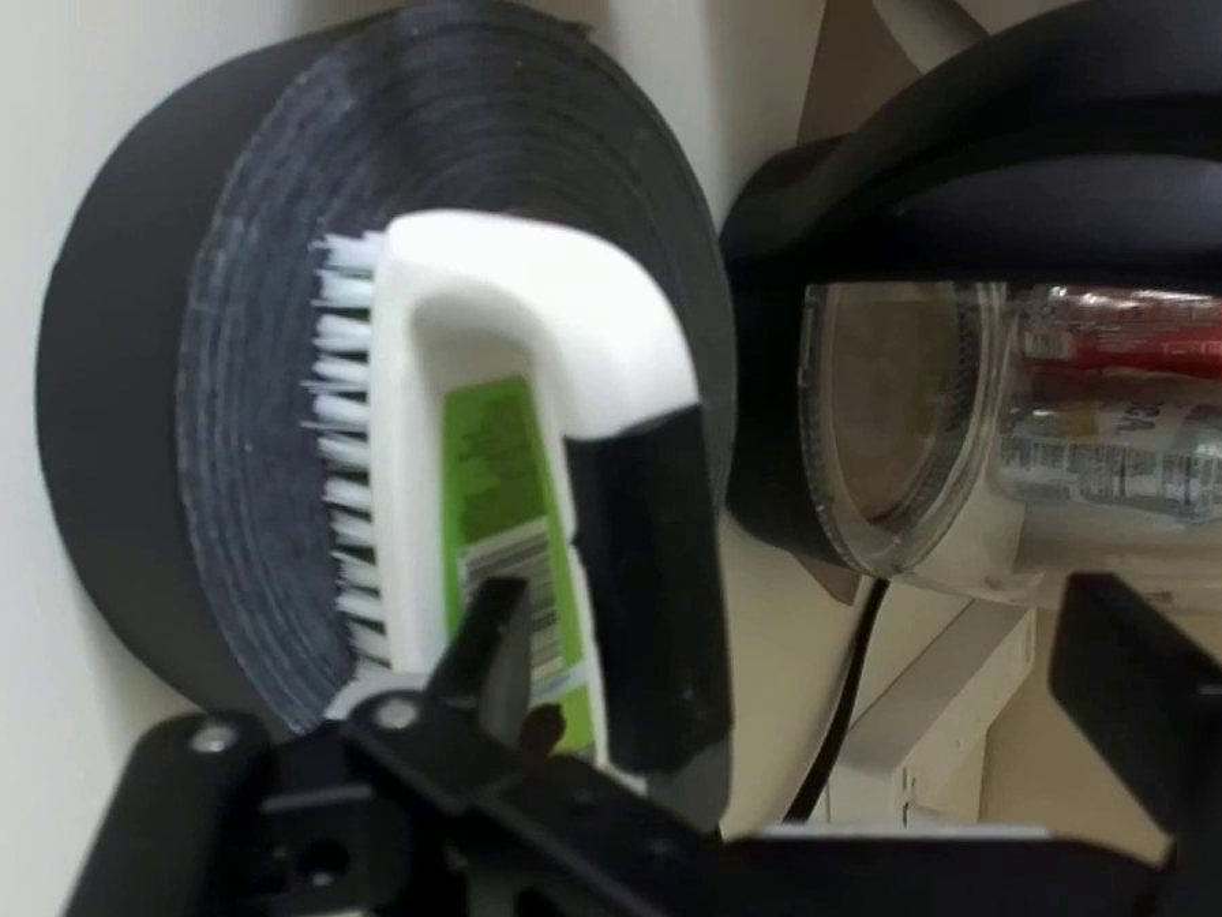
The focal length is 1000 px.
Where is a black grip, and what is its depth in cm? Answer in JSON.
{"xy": [638, 475], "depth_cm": 13.4}
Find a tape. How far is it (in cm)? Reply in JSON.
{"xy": [452, 104], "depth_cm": 17.5}
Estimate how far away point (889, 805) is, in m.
0.436
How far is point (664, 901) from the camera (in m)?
0.078
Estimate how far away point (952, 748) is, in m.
0.486
